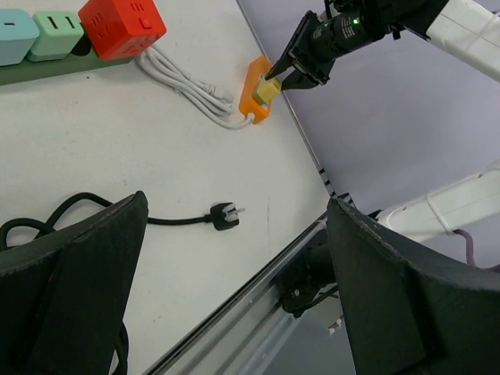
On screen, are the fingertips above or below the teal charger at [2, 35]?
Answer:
below
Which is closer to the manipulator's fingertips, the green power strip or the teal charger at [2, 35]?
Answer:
teal charger
